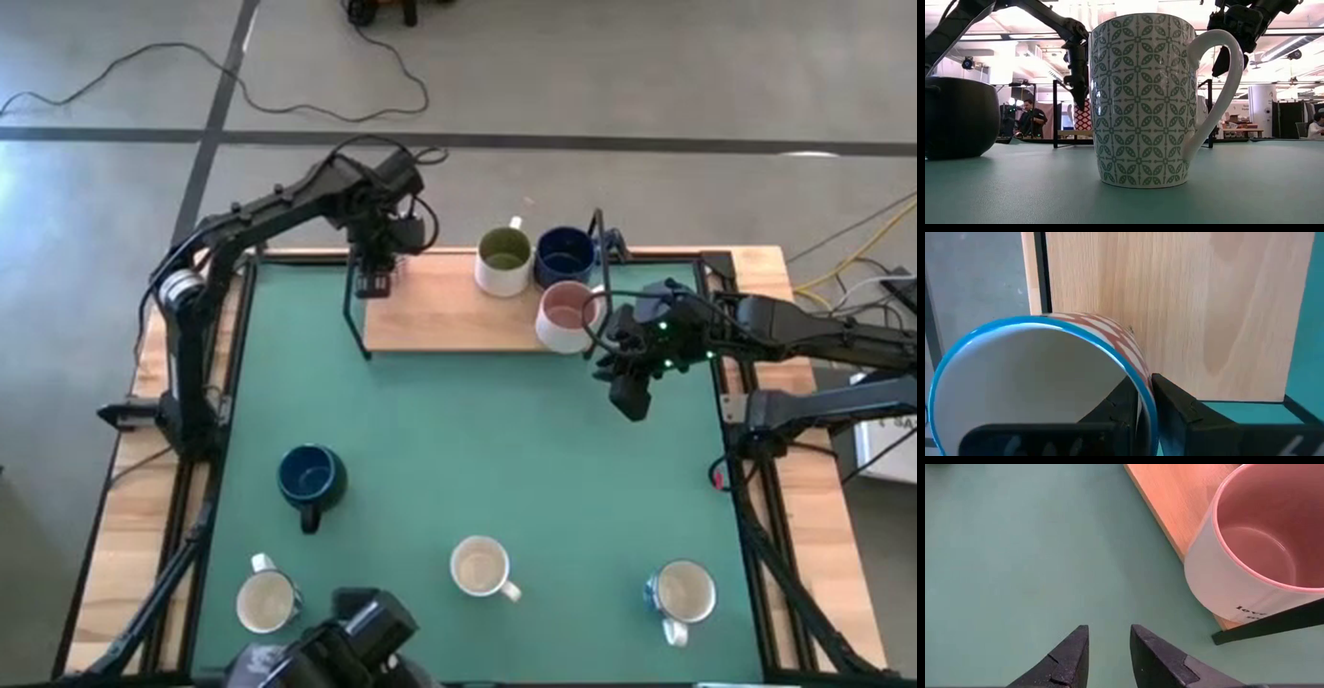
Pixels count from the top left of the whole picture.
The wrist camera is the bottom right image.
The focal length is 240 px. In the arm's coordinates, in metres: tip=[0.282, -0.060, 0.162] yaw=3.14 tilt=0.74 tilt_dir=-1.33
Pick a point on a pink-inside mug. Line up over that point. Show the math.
Pink-inside mug: pixel (1264, 552)
Spot straight below the gripper: (1134, 668)
Gap right in the image ≈ 0.124 m
Gap up in the image ≈ 0.092 m
Image right, in the arm's axes = (cos(yaw), sin(yaw)) = (cos(3.14), sin(3.14)) = (-1.000, 0.002)
Image up, in the arm's axes = (-sin(yaw), cos(yaw)) = (-0.002, -1.000)
Move = gap right × image right + gap up × image up = 0.124 × (-1.000, 0.002) + 0.092 × (-0.002, -1.000) = (-0.124, -0.092) m
New position = tip + move = (0.282, -0.060) + (-0.124, -0.092) = (0.158, -0.152) m
Length of the move = √((-0.124)² + (-0.092)²) = 0.154 m
Lined up already (within 0.02 m)? 0.154 ≥ 0.02, so no
